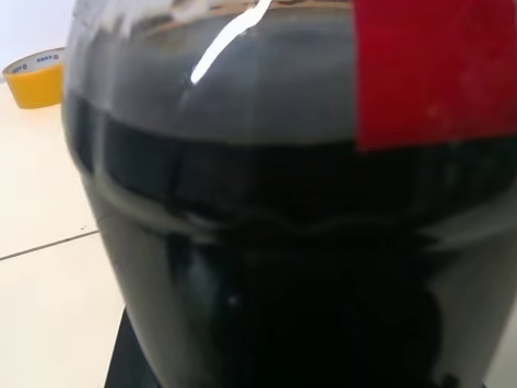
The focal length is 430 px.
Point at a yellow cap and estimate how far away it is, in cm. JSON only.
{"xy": [34, 78], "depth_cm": 40.8}
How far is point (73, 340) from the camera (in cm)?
17.8
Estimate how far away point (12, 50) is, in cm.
51.7
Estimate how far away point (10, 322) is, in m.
0.19
